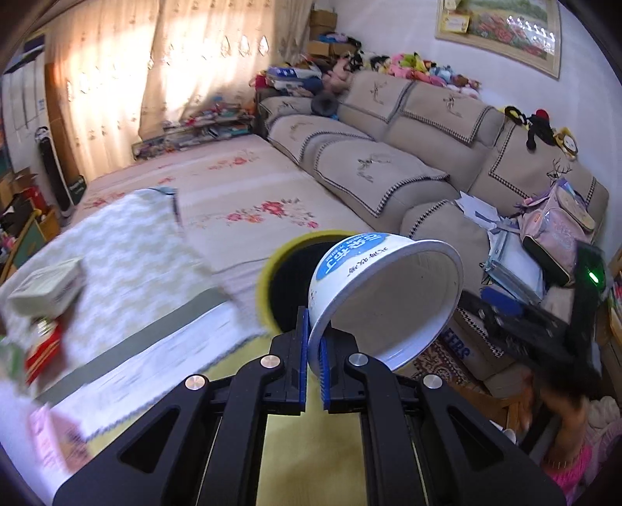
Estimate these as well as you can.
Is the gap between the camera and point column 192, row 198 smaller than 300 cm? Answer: yes
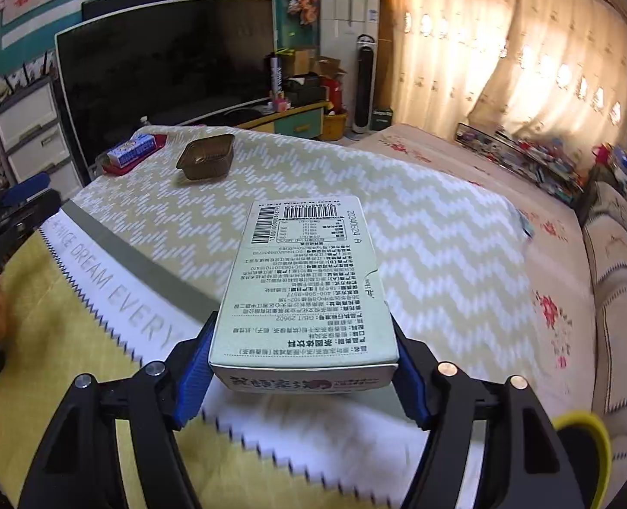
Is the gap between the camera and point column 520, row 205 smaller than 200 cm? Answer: yes
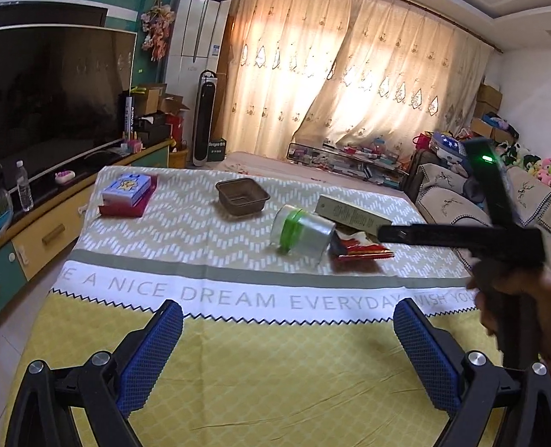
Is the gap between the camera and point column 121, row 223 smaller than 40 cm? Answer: yes
